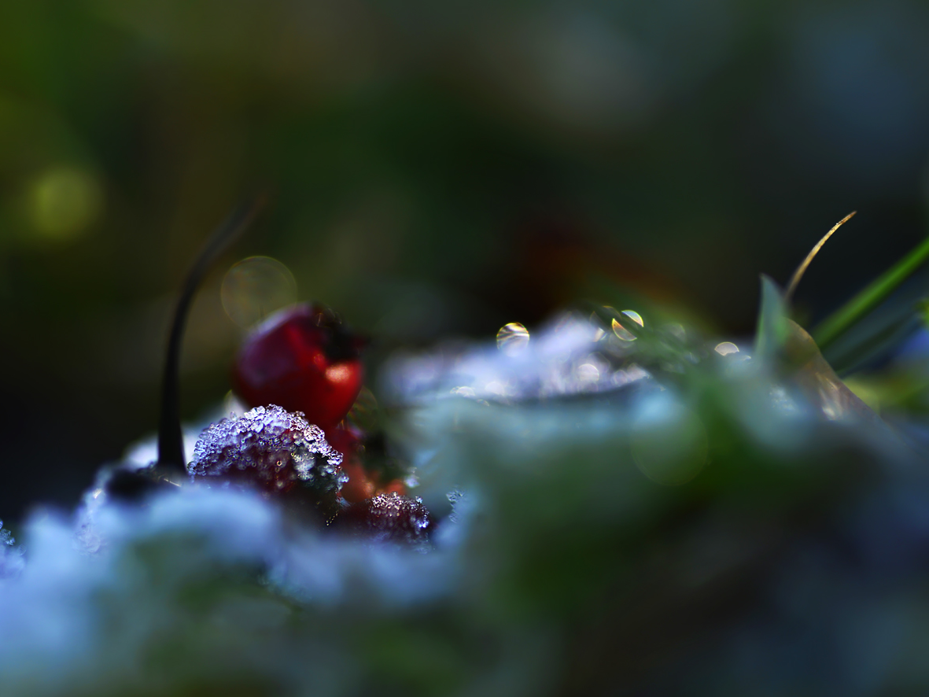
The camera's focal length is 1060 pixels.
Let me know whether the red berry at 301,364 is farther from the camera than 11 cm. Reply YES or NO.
NO
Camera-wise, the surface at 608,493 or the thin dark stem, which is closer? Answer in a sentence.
Between the thin dark stem and the surface at 608,493, the nearer to the camera turns out to be the surface at 608,493.
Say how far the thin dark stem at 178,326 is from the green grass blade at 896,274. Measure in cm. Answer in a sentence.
The straight-line distance between the thin dark stem at 178,326 and the green grass blade at 896,274 is 4.3 cm.
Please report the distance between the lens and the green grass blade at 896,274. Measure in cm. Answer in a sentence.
From where the picture was taken, the green grass blade at 896,274 is about 6.3 cm away.
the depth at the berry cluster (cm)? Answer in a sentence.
The range from the camera to the berry cluster is 5.7 cm.
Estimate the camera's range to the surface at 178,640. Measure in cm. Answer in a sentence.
The picture puts the surface at 178,640 at a depth of 4.3 cm.
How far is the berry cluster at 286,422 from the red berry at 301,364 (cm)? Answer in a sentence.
The distance of the berry cluster at 286,422 from the red berry at 301,364 is about 0.8 cm.
